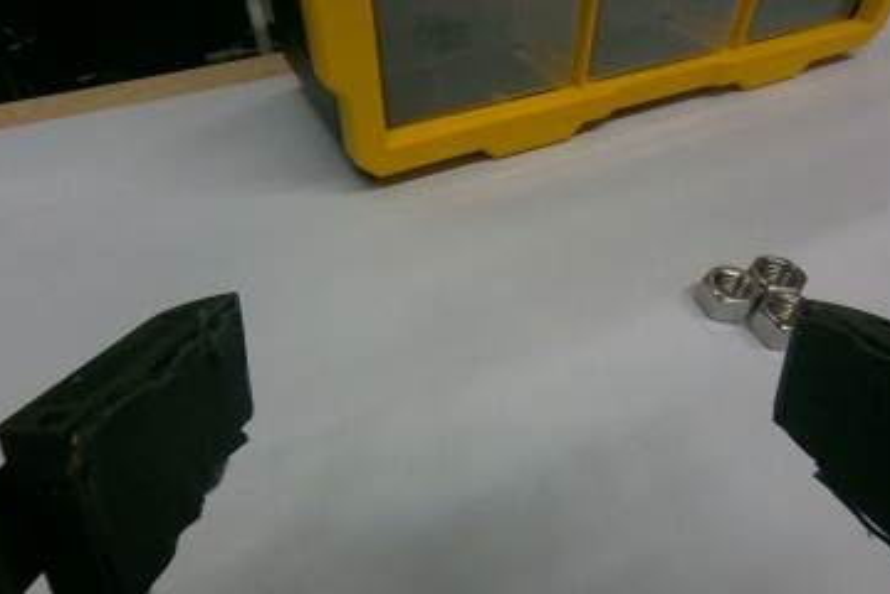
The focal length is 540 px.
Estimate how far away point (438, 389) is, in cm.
19.2
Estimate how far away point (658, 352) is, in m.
0.203
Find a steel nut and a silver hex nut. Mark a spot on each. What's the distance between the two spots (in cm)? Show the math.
Steel nut: pixel (730, 290), depth ≈ 21.2 cm
Silver hex nut: pixel (779, 275), depth ≈ 21.4 cm
Offset across the image ≈ 2.2 cm
Depth offset = 21.4 - 21.2 = 0.2 cm
Distance = sqrt(offset across the image^2 + depth offset^2) = sqrt(2.2^2 + 0.2^2) = 2.2 cm
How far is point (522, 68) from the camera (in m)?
0.286
